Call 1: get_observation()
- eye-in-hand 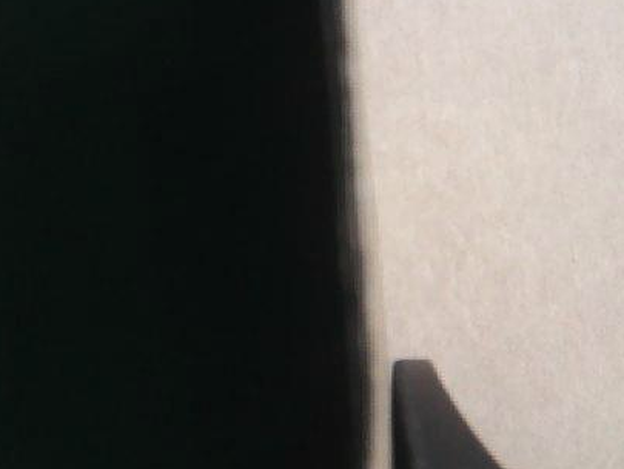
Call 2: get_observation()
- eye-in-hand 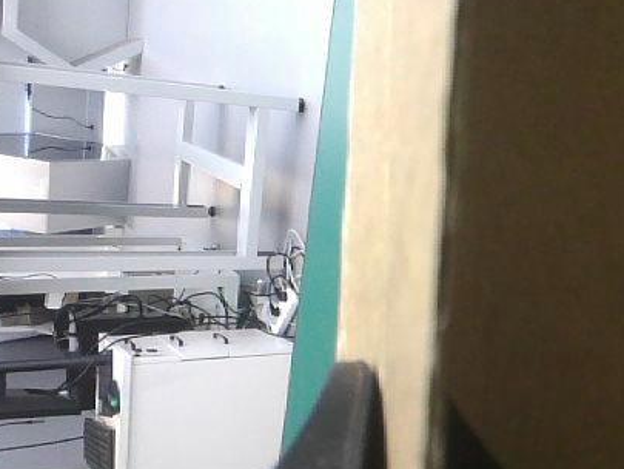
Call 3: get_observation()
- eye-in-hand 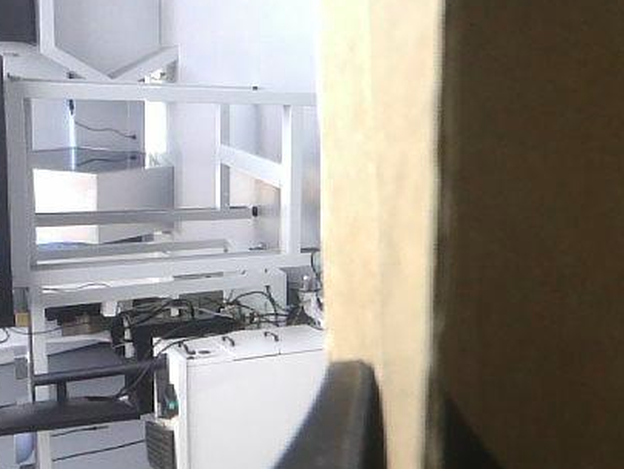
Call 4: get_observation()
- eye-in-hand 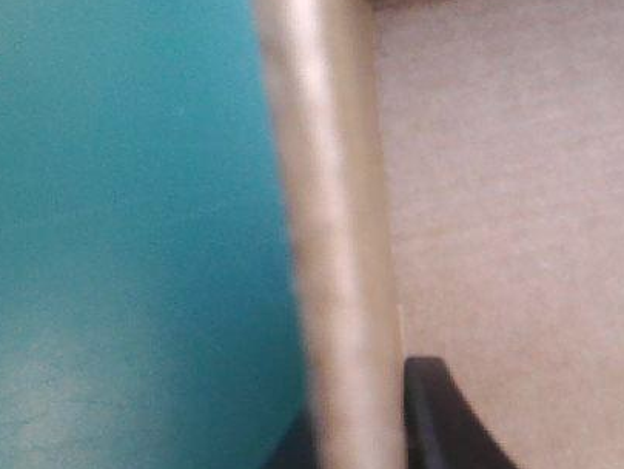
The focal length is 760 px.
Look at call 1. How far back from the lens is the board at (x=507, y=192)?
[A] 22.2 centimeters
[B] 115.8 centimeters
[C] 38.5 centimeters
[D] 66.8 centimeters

A

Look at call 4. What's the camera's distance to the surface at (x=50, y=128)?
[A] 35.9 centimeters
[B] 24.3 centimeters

B

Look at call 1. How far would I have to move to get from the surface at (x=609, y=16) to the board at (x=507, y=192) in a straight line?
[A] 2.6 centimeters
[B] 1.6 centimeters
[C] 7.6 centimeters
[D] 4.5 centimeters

C

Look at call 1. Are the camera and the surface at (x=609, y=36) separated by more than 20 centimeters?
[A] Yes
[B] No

A

